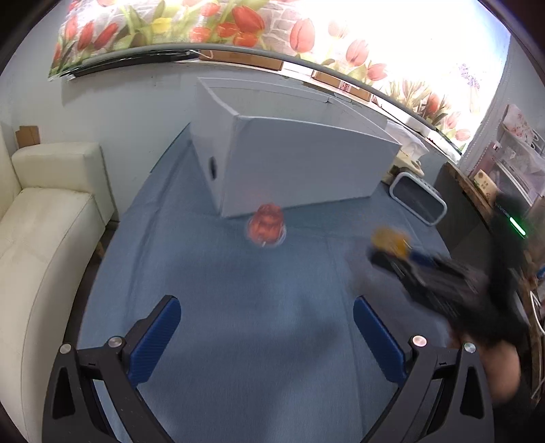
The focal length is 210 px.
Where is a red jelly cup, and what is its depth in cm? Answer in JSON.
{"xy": [266, 225], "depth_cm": 21.4}
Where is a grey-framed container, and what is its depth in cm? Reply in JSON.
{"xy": [417, 201], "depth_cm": 35.5}
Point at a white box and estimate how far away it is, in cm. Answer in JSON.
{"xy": [300, 163], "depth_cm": 21.6}
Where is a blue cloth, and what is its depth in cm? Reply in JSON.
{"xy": [238, 323], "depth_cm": 16.5}
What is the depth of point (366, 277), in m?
0.232
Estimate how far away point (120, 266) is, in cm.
16.2
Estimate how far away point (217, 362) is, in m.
0.139
